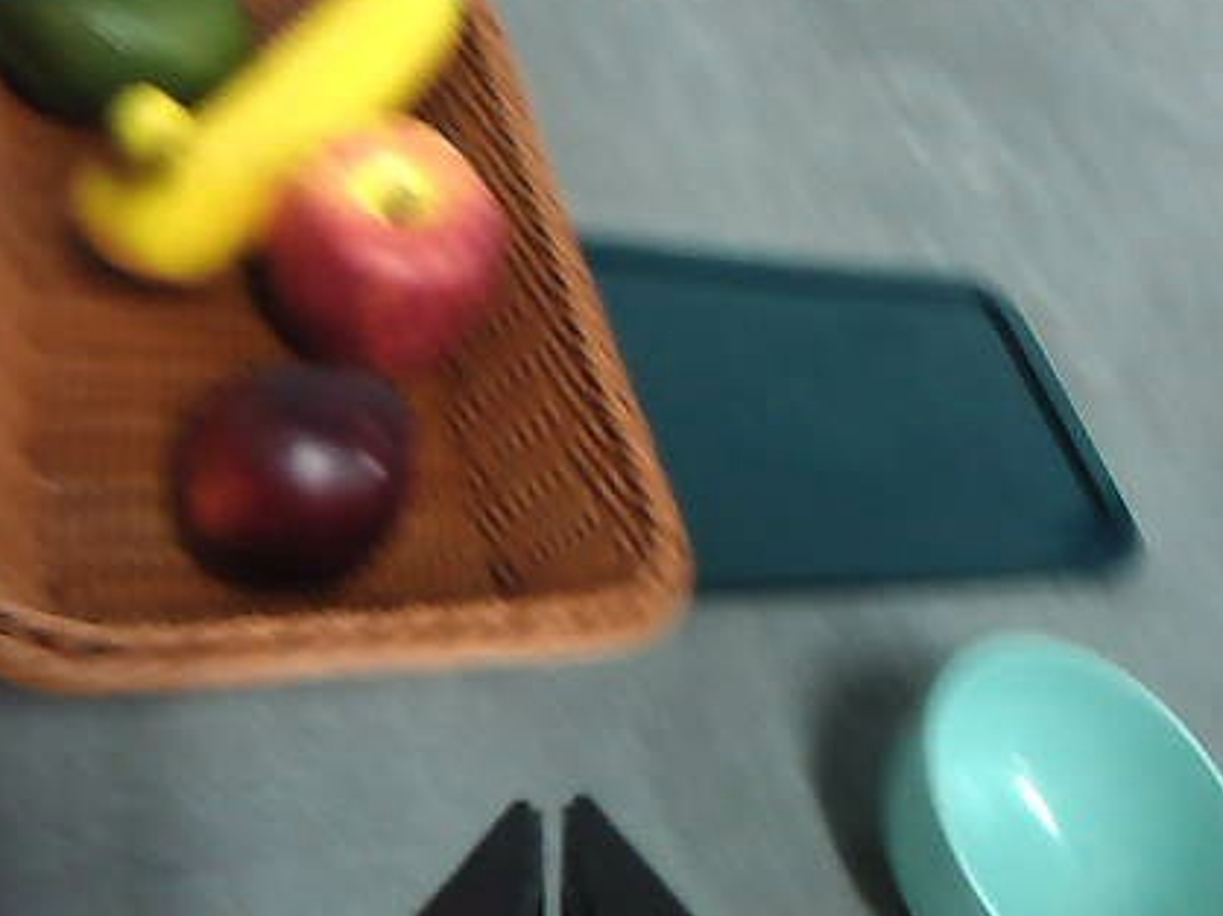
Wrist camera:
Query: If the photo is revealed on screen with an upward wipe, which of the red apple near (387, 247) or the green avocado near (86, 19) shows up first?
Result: the red apple
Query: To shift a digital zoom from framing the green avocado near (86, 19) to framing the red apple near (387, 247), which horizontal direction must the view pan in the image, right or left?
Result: right
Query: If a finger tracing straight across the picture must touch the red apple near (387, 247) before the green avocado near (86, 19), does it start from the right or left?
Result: right
